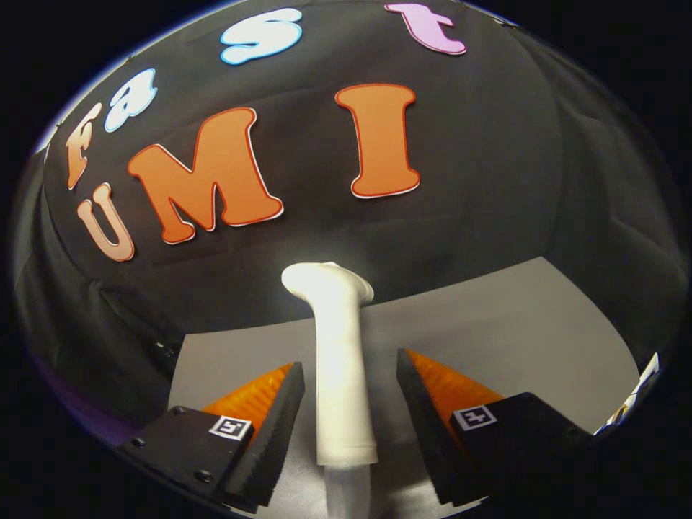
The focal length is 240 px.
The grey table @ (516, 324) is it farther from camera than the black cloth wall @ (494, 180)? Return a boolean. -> False
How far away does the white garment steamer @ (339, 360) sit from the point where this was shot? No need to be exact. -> 15 centimeters
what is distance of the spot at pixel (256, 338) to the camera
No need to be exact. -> 24 centimeters
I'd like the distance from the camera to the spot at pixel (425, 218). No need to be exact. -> 58 centimeters
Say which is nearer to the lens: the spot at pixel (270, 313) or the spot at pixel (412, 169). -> The spot at pixel (412, 169)
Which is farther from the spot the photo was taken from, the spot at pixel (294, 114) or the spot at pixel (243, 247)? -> The spot at pixel (243, 247)
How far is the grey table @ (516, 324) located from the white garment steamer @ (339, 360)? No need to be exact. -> 20 centimeters
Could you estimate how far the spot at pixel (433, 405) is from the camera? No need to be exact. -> 8 centimeters
